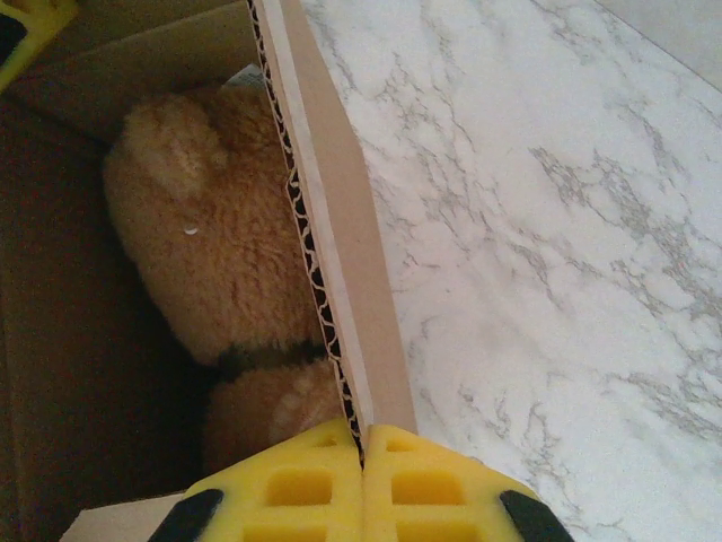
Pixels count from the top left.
Depth comparison of the surface at (124, 252) and the surface at (309, 456): the farther is the surface at (124, 252).
Depth comparison of the surface at (55, 523) and the surface at (472, 190): the farther is the surface at (472, 190).
Depth comparison of the surface at (146, 448) and the surface at (503, 255): the farther is the surface at (503, 255).
